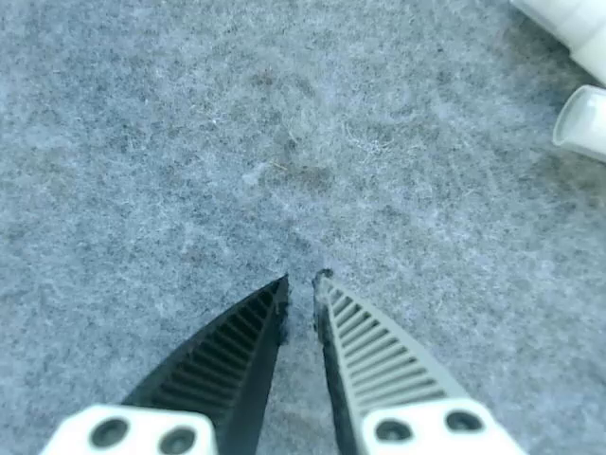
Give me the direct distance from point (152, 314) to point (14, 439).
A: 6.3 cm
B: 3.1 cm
A

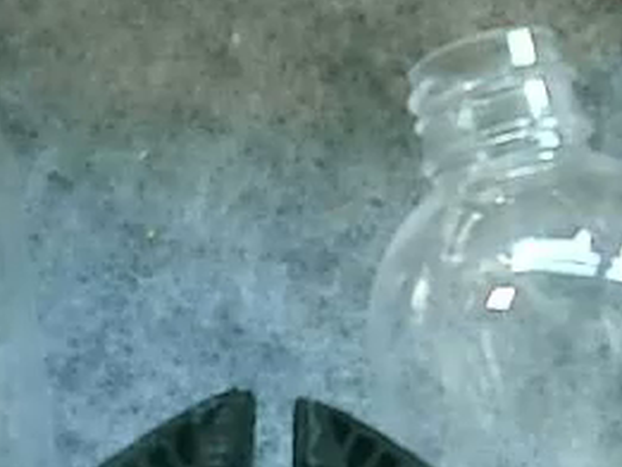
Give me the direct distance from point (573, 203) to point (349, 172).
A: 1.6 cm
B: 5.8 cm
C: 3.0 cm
C

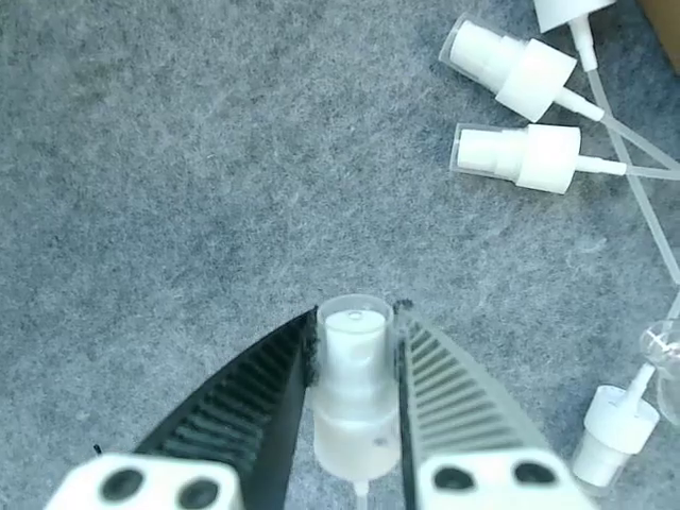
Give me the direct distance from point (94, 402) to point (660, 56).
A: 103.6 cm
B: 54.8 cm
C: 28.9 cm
C

